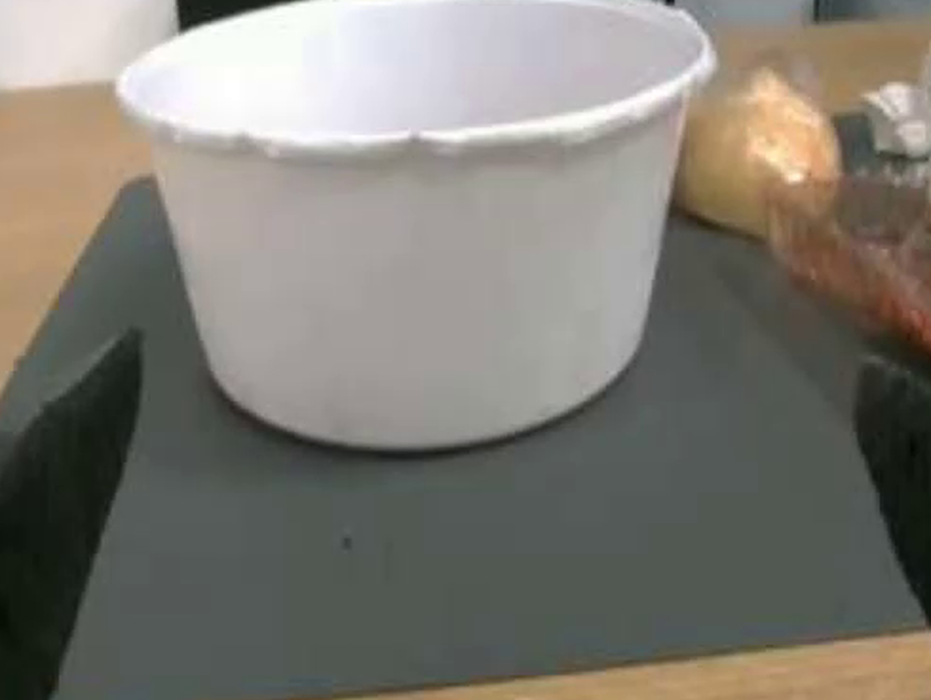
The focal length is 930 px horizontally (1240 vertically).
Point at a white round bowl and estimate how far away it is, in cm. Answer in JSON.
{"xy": [415, 179], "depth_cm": 28.5}
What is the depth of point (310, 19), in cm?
46.1
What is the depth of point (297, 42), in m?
0.461
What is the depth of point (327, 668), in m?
0.272
